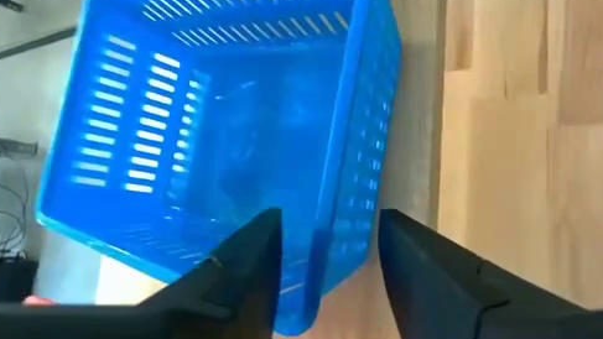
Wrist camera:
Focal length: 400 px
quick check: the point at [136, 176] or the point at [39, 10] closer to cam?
the point at [136, 176]
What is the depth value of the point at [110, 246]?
about 15.0 cm
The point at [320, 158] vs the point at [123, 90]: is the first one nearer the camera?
yes
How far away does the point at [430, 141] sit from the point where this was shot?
about 14.8 cm
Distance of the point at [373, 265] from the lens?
about 15.0 cm
